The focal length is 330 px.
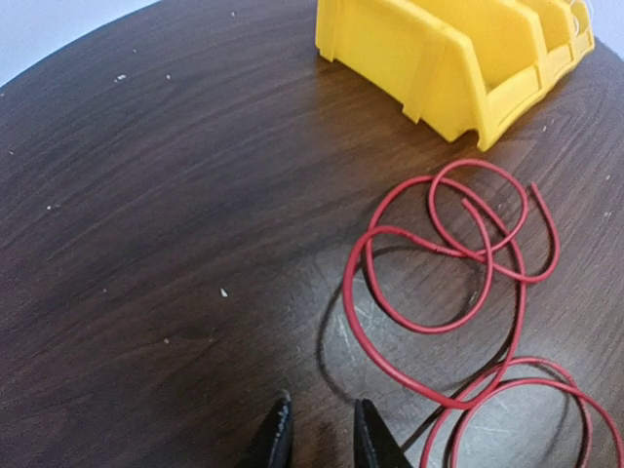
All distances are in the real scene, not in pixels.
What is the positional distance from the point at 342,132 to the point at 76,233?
18.6 centimetres

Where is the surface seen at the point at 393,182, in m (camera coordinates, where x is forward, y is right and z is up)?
(0.191, 0.044, 0.037)

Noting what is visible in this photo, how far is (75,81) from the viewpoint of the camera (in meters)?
0.241

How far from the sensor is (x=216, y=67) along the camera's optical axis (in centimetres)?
23.8

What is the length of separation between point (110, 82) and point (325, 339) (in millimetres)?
289

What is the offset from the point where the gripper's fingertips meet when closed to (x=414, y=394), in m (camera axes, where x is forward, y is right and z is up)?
(0.046, 0.043, -0.018)

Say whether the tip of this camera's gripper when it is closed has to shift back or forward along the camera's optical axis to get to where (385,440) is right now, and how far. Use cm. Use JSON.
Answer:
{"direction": "back", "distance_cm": 2.5}

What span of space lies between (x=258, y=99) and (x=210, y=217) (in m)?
0.101

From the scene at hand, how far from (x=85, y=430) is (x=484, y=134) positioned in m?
0.274

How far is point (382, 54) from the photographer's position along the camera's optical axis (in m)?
0.199

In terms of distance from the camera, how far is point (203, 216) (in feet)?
0.577

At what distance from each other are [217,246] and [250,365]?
0.064 metres

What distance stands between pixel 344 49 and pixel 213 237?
17.6 centimetres

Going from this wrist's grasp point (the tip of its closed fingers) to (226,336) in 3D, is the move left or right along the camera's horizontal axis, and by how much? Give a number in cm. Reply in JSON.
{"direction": "left", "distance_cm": 4.6}

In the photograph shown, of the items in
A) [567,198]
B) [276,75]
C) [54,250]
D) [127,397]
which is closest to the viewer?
[127,397]

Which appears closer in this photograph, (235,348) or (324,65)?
(235,348)

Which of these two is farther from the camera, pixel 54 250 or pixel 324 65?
pixel 324 65

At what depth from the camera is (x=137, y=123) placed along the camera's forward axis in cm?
20.9

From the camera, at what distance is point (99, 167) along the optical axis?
19.1 cm

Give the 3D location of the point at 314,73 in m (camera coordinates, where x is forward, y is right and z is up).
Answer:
(0.236, -0.005, 0.135)

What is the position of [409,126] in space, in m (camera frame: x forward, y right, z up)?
(0.213, 0.062, 0.082)

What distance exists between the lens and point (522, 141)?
0.709ft

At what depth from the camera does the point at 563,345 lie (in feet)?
0.487

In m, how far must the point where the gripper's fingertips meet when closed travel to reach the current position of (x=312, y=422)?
0.048

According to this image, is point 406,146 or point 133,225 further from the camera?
point 406,146

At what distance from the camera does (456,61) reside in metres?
0.152

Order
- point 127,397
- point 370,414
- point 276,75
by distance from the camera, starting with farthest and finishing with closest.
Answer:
point 276,75 > point 127,397 > point 370,414
